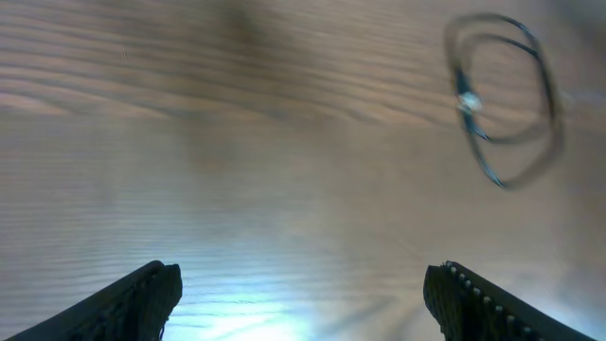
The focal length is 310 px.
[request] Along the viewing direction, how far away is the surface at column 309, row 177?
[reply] 29.5 centimetres
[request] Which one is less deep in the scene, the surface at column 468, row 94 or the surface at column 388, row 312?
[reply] The surface at column 388, row 312
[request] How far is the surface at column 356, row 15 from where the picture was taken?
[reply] 32.2 centimetres
